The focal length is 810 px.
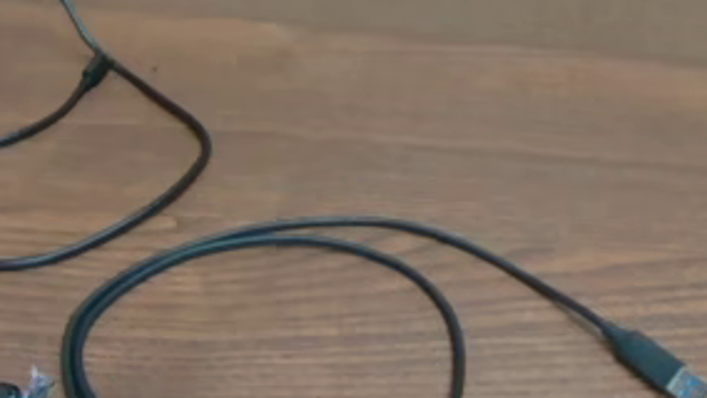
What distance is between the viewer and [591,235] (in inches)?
16.27

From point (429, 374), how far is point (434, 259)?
74 mm

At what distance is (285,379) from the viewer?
0.33 meters

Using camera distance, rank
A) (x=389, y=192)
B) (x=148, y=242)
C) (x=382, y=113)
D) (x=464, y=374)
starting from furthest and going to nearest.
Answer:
(x=382, y=113), (x=389, y=192), (x=148, y=242), (x=464, y=374)

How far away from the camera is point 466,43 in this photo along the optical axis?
0.61m

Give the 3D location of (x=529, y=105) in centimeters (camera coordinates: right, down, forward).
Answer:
(11.8, -6.2, 53.0)

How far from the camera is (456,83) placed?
1.811ft

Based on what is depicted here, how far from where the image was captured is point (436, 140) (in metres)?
0.48

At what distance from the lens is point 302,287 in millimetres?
371

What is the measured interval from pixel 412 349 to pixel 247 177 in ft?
0.48

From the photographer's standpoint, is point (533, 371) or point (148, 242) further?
point (148, 242)

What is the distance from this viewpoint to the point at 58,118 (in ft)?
1.58

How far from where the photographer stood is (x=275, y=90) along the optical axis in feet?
1.72

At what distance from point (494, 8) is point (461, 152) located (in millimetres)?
179

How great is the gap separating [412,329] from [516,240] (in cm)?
8.7

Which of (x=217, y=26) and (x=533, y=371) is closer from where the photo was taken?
(x=533, y=371)

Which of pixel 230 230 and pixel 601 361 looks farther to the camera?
pixel 230 230

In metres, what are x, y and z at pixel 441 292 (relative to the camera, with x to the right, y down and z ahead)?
(0.041, 0.043, 0.374)

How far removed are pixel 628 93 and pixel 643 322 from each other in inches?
9.64

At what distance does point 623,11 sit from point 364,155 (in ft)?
0.88

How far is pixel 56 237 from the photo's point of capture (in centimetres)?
39.3

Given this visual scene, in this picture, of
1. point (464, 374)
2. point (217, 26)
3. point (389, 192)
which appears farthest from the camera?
point (217, 26)

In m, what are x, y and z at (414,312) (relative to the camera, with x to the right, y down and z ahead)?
(0.028, 0.050, 0.362)
